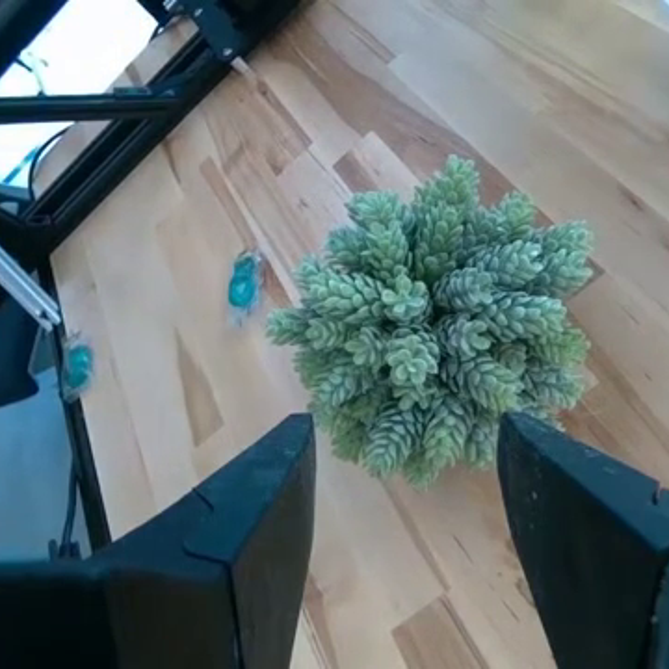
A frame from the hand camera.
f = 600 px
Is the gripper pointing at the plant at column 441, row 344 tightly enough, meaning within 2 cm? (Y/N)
N
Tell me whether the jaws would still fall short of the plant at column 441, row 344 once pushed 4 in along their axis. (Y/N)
Y
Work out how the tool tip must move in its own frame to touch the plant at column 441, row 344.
2.4 cm to the right, 3.6 cm down and 13.9 cm forward
